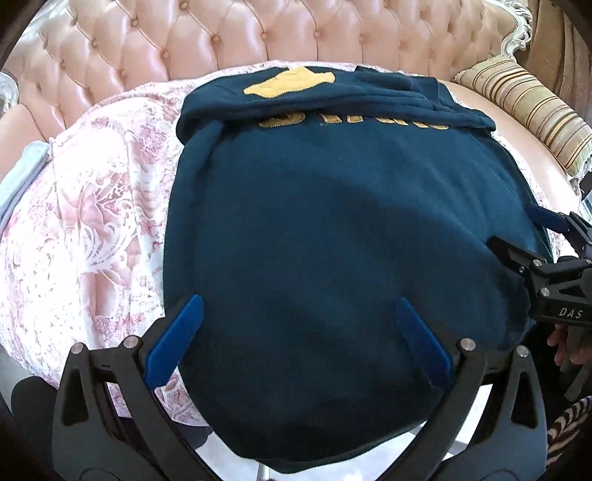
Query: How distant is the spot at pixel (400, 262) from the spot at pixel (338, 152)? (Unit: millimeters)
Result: 86 mm
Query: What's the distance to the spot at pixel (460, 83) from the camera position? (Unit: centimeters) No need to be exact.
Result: 52 cm
